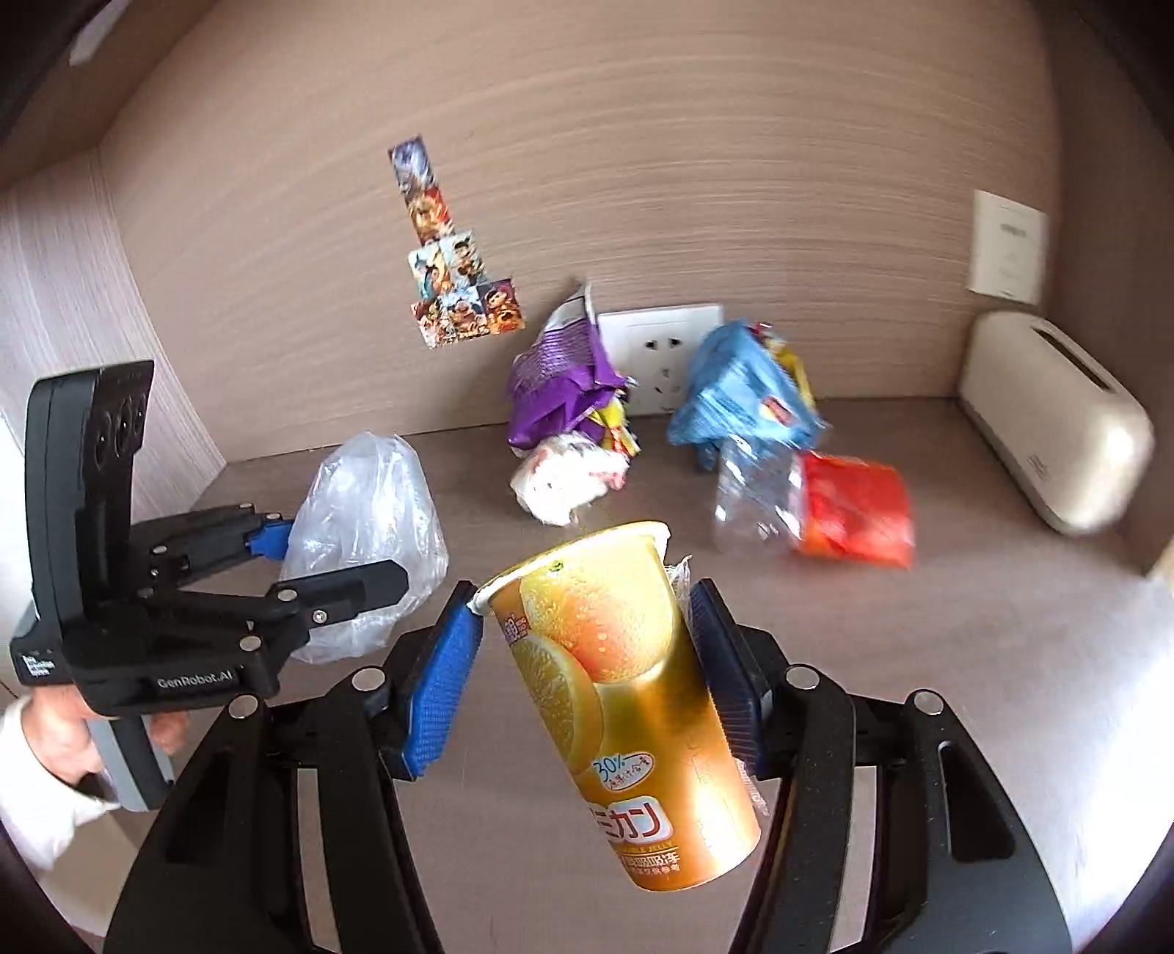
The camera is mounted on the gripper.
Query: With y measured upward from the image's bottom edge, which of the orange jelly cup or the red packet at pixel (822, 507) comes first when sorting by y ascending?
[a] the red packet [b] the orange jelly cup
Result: [b] the orange jelly cup
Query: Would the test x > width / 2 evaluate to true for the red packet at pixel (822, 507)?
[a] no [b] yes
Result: [b] yes
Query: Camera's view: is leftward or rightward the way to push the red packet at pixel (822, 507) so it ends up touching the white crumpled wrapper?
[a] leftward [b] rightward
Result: [a] leftward
